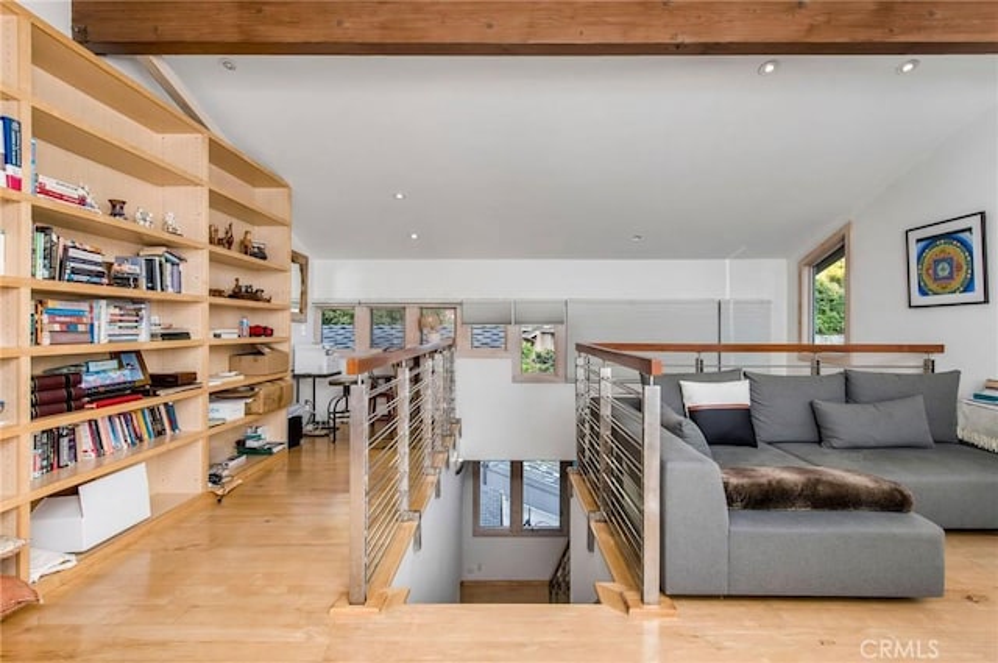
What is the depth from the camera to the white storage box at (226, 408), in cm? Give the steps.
Opposite edges: (208, 410), (246, 409)
True span across the view ≈ 26.4 cm
Span in the image = √((246 − 208)² + (410 − 409)²) = 38 px
Focal length ≈ 460 px
Distance from the camera = focal length × true span / span in the image = 460 × 26.4 / 38 = 319.6 cm
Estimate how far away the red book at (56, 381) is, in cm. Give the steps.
Opposite edges: (31, 384), (81, 377)
True span across the view ≈ 22.7 cm
Span in the image = √((81 − 31)² + (384 − 377)²) = 50 px
Distance from the camera = focal length × true span / span in the image = 460 × 22.7 / 50 = 208.8 cm
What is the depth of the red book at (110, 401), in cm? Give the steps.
Opposite edges: (84, 405), (143, 396)
True span across the view ≈ 30.3 cm
Span in the image = √((143 − 84)² + (405 − 396)²) = 60 px
Distance from the camera = focal length × true span / span in the image = 460 × 30.3 / 60 = 232.3 cm
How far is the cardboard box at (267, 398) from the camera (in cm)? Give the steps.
Opposite edges: (247, 405), (293, 395)
True span across the view ≈ 36.8 cm
Span in the image = √((293 − 247)² + (405 − 395)²) = 47 px
Distance from the camera = focal length × true span / span in the image = 460 × 36.8 / 47 = 360.2 cm
